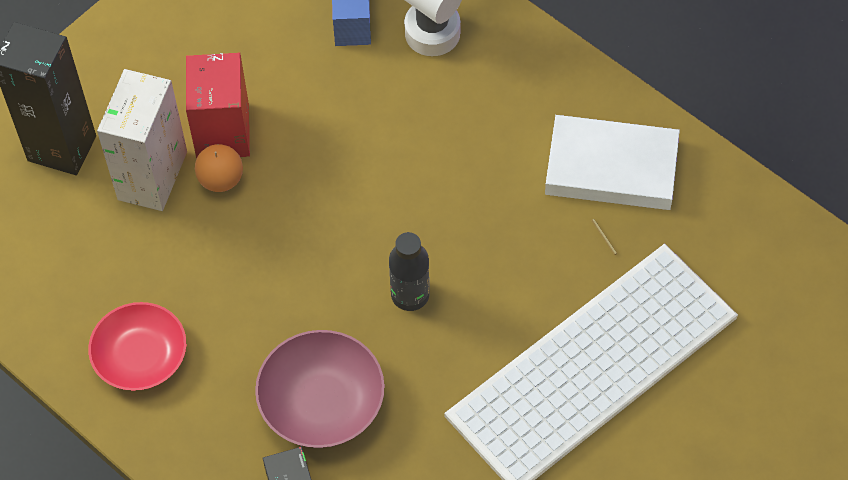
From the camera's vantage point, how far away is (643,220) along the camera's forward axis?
2442 mm

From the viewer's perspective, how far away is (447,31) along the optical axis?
2544mm

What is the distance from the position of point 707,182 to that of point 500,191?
0.26 m

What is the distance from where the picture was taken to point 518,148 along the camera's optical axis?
8.190ft

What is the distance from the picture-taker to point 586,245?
242.6 centimetres

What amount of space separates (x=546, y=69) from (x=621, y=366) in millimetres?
448

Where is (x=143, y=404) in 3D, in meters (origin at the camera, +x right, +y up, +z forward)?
(-0.337, -0.198, 2.328)

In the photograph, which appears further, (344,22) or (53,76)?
(344,22)

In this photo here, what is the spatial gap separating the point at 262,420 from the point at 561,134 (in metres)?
0.53

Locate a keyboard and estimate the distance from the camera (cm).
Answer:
[590, 367], 232.5 cm

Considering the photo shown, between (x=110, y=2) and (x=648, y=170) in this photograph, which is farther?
(x=110, y=2)

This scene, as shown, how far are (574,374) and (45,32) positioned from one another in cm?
75.4

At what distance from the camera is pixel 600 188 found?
7.982ft

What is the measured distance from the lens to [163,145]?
2.39 meters

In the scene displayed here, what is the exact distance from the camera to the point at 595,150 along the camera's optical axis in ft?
8.07

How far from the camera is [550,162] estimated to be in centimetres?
245.2

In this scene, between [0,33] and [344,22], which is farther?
[0,33]

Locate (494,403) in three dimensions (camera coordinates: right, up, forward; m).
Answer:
(0.084, -0.194, 2.304)
